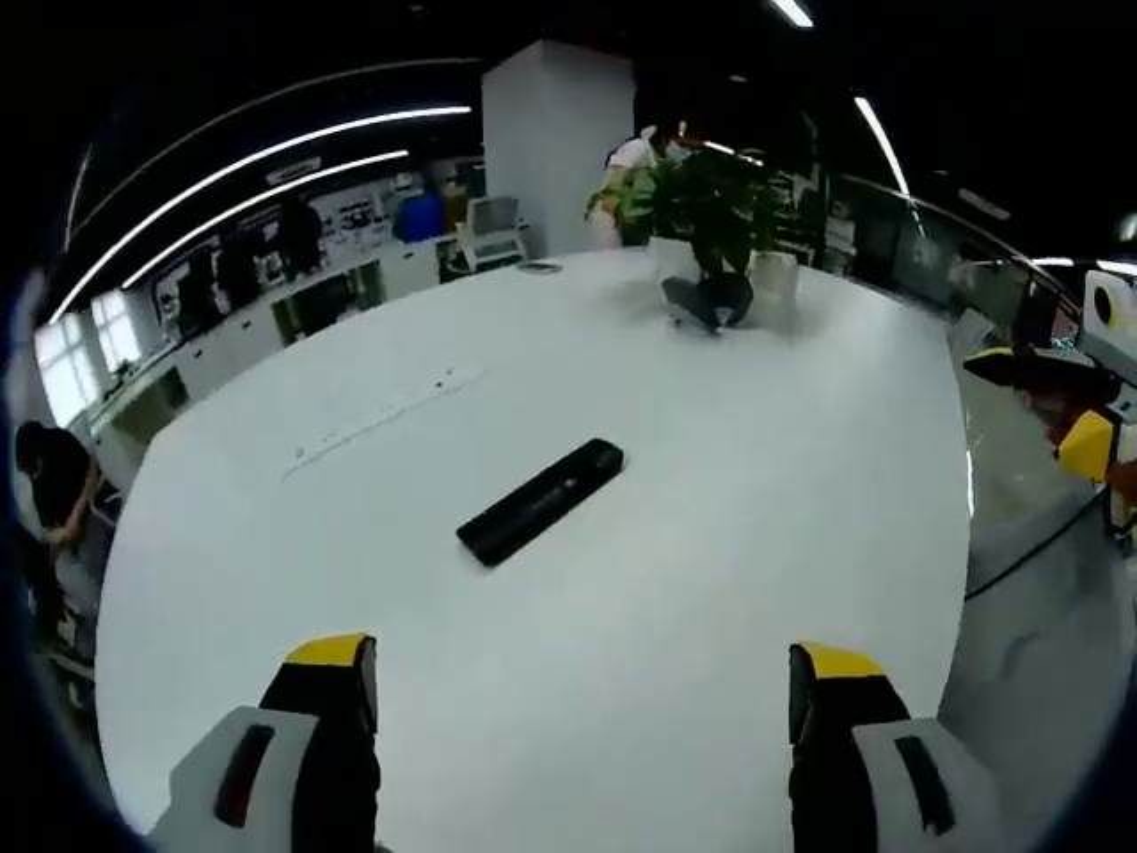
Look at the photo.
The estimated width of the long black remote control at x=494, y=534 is 3.9 cm.
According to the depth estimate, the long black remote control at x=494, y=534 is 26.3 cm from the camera.
